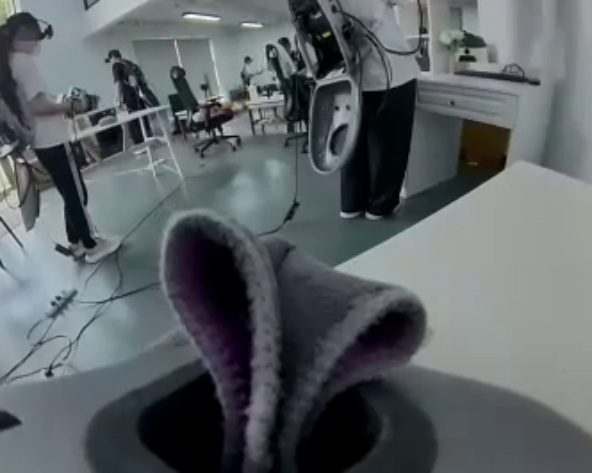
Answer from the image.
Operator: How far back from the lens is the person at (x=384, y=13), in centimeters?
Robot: 94.0 cm
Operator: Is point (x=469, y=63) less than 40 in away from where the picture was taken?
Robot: No
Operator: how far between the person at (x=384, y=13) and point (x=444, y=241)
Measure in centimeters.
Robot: 126.3 cm
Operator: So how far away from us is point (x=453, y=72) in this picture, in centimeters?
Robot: 145.9 cm
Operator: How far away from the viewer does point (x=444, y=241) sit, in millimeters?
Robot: 196 mm
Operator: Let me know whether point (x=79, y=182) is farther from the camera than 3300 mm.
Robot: No
